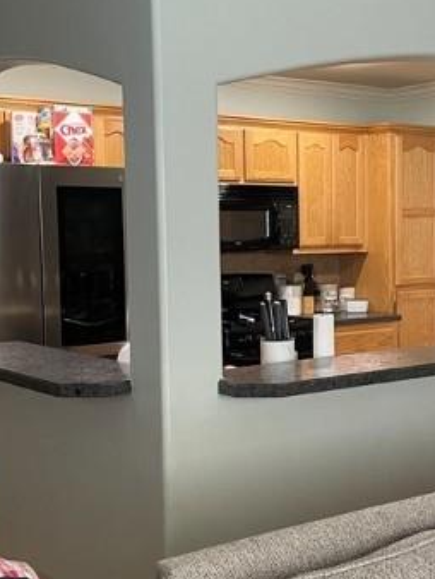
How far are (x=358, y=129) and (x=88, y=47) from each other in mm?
3652

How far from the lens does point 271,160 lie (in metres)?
5.90

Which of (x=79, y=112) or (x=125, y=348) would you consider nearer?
(x=125, y=348)

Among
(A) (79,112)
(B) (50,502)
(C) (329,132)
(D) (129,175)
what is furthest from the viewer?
(C) (329,132)

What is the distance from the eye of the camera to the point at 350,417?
9.58 ft

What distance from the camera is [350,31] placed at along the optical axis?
9.32 ft

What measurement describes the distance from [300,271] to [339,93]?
1184 millimetres

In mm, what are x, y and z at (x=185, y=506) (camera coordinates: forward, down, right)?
(2631, 568, -82)

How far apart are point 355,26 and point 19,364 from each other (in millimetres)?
1394

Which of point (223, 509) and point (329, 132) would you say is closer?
point (223, 509)

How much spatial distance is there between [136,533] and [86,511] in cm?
28

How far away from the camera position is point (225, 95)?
19.4 feet

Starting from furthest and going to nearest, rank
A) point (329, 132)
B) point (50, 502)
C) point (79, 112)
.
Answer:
point (329, 132)
point (79, 112)
point (50, 502)

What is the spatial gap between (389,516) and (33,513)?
1.63 metres

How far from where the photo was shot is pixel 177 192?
101 inches

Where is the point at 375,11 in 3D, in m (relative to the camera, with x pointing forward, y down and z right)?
(2.90, -0.81, 0.46)

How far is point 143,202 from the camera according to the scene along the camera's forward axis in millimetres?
2610

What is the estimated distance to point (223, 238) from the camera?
18.1 ft

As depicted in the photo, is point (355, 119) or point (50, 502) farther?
point (355, 119)

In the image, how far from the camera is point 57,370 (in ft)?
9.49

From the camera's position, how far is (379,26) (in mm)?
2900

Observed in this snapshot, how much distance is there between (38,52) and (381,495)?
1.67 meters

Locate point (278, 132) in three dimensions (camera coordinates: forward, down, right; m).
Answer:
(5.92, -0.92, 0.36)
